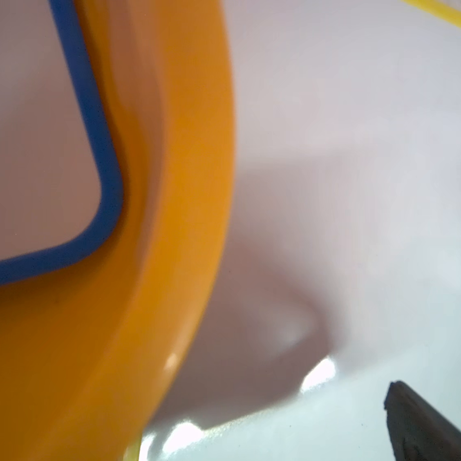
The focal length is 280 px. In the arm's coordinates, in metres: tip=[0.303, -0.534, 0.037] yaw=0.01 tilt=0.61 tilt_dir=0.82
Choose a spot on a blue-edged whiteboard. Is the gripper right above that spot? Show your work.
Blue-edged whiteboard: at (1, 188)
Going straight down, the gripper lands at: (241, 371)
Gap right in the picture ≈ -0.071 m
Gap up in the picture ≈ 0.065 m
Picture right, in the arm's axes = (cos(yaw), sin(yaw)) = (cos(0.01), sin(0.01)) = (1.000, 0.010)
Picture up, in the arm's axes = (-sin(yaw), cos(yaw)) = (-0.010, 1.000)
Move = gap right * picture right + gap up * picture up = -0.071 * (1.000, 0.010) + 0.065 * (-0.010, 1.000) = (-0.072, 0.064) m
New position = tip + move = (0.303, -0.534) + (-0.072, 0.064) = (0.231, -0.470) m
Length of the move = sqrt((-0.072)^2 + 0.064^2) = 0.096 m
Lined up (within 0.02 m)? 0.096 >= 0.02, so no
